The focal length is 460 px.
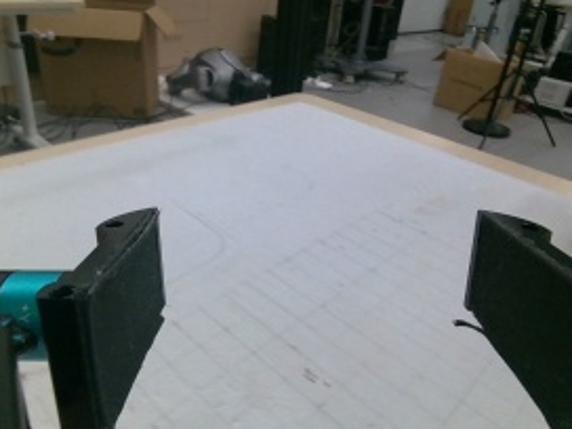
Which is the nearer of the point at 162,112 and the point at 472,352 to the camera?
the point at 472,352

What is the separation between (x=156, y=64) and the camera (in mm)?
2295

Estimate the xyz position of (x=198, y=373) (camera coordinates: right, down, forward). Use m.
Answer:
(-0.045, 0.082, 0.234)

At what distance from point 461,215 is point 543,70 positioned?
3.217 m

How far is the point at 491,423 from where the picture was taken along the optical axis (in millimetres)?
228

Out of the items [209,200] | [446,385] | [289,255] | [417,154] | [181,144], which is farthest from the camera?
[417,154]

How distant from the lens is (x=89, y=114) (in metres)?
2.236

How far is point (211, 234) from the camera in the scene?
1.142 ft

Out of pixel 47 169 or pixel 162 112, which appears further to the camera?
pixel 162 112

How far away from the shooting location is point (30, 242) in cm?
31.4

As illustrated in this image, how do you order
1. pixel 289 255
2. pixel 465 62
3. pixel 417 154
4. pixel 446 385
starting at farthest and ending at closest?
1. pixel 465 62
2. pixel 417 154
3. pixel 289 255
4. pixel 446 385

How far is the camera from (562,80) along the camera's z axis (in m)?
3.063

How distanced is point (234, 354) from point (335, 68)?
3370 millimetres

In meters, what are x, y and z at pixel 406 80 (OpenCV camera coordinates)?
(0.944, -1.047, 3.602)

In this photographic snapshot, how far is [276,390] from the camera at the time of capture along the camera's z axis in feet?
0.754

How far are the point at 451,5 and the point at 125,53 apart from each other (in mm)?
3767

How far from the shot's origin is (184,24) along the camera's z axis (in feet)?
9.118

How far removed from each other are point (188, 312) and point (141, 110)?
2159 mm

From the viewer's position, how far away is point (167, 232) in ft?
1.135

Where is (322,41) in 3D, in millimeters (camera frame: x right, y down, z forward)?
(274, -1306, 3436)

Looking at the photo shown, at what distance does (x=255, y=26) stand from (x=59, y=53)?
1.502 metres

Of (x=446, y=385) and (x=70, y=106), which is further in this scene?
(x=70, y=106)

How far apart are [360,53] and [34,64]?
7.698 ft
